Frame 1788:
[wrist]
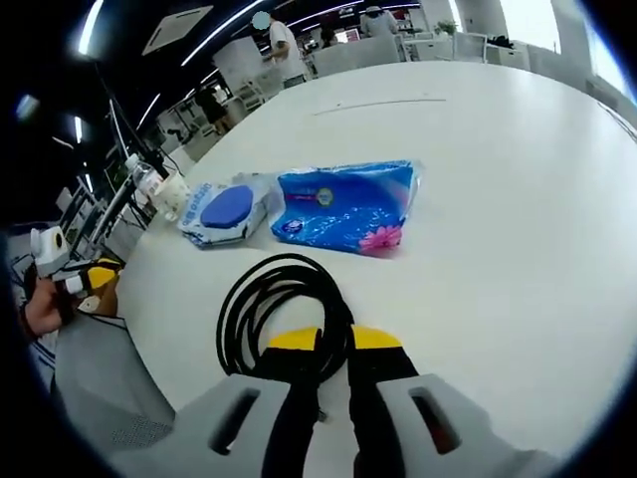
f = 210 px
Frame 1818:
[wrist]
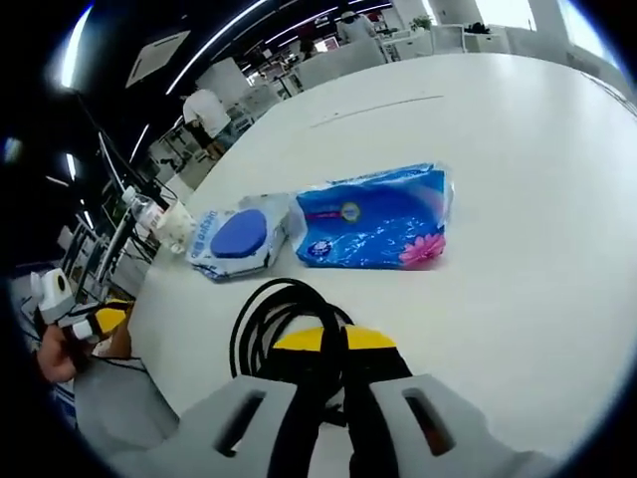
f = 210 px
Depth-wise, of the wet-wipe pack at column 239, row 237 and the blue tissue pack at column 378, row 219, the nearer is the blue tissue pack.
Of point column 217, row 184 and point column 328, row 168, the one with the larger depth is point column 217, row 184.
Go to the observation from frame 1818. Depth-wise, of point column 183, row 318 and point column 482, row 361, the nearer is point column 482, row 361.
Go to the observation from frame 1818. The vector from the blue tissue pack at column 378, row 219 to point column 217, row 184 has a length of 483 millimeters.
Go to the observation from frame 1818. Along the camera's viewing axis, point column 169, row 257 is 382 millimeters out.
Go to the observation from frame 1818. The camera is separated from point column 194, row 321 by 215 millimeters.
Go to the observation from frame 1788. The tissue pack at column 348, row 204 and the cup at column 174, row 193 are 310 millimeters apart.
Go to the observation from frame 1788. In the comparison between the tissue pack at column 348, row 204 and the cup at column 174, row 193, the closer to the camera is the tissue pack.
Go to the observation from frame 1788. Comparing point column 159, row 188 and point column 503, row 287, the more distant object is point column 159, row 188.
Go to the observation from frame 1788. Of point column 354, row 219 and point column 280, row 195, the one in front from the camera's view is point column 354, row 219.
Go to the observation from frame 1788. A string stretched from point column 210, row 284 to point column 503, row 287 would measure 275 millimeters.
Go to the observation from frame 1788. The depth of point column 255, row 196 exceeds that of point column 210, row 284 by 56 millimeters.
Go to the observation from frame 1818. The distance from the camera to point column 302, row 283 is 165 millimeters.
